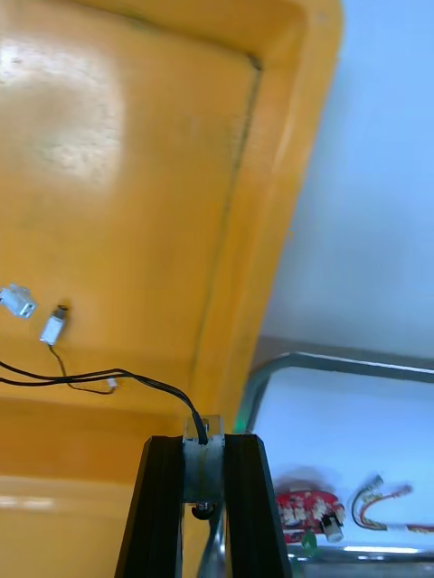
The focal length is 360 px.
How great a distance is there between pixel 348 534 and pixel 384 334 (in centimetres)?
22.8

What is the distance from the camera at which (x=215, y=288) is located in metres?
0.255

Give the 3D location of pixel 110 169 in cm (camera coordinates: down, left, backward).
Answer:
(-7.1, 6.3, -22.8)

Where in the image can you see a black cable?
[117,370]

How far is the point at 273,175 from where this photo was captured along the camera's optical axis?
0.177 metres

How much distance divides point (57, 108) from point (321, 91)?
153 millimetres

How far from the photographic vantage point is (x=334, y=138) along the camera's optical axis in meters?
0.242

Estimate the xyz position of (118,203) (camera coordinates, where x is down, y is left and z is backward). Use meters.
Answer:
(-0.051, 0.059, -0.235)

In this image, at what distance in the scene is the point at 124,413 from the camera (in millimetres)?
284

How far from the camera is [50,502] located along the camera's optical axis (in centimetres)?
22.2

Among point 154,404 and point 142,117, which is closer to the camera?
point 142,117

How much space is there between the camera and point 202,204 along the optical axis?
0.791 ft

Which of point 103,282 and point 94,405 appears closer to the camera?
point 103,282

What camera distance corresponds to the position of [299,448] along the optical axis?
1.046 feet

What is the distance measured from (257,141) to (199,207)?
5.7 cm

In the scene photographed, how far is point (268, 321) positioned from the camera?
0.278 m

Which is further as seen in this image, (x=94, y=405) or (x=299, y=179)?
(x=94, y=405)

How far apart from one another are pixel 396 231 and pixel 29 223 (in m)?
0.262
